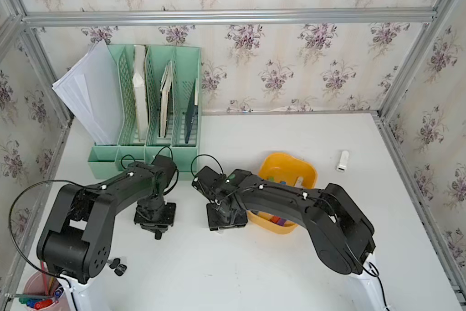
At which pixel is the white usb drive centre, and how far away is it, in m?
(210, 238), 0.924 m
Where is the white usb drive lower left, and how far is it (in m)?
(156, 270), 1.026 m
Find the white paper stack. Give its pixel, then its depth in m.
(93, 90), 0.965 m
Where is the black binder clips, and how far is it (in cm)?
(120, 270), 85.8 cm
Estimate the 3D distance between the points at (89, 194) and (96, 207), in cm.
4.1
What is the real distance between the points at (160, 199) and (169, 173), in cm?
7.3
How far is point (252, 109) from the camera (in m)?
1.279
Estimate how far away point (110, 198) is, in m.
0.528
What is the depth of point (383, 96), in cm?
123.3
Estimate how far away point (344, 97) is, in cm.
124.0
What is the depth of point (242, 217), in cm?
86.2
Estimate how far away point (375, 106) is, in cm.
127.4
